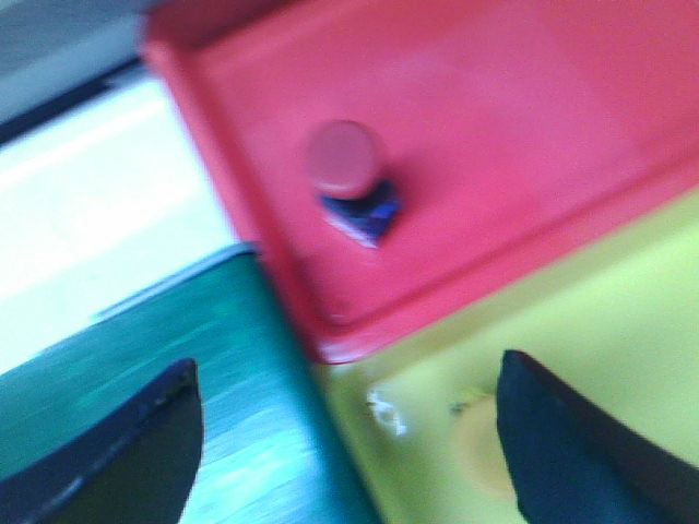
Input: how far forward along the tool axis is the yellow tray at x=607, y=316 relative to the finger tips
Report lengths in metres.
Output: approximately 0.156 m
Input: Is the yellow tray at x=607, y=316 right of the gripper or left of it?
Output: right
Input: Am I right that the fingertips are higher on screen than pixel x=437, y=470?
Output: yes
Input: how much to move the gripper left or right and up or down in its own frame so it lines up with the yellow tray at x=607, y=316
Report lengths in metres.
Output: right 0.133 m, down 0.061 m
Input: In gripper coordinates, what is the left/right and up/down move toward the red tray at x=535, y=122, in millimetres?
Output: right 108 mm, up 29 mm
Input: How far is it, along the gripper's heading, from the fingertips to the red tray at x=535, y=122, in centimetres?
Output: approximately 22.9 cm
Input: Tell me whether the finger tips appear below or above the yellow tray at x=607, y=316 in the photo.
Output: below
